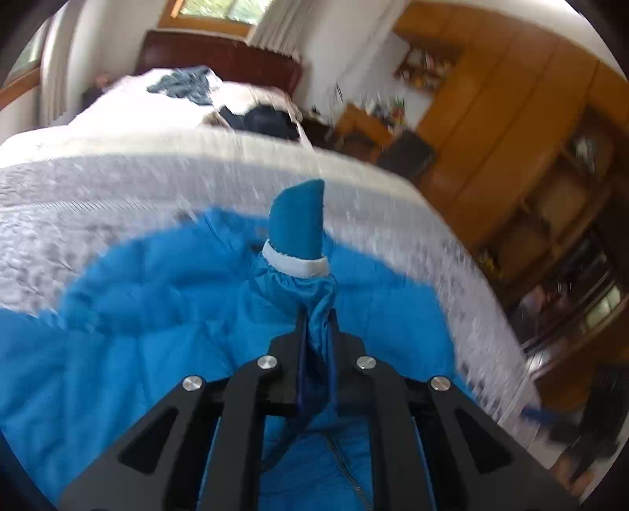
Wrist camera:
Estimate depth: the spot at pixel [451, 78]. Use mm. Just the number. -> 1341
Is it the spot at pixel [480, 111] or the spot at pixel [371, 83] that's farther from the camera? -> spot at pixel [371, 83]
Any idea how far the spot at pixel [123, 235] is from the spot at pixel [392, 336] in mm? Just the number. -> 347
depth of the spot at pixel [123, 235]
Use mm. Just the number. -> 228
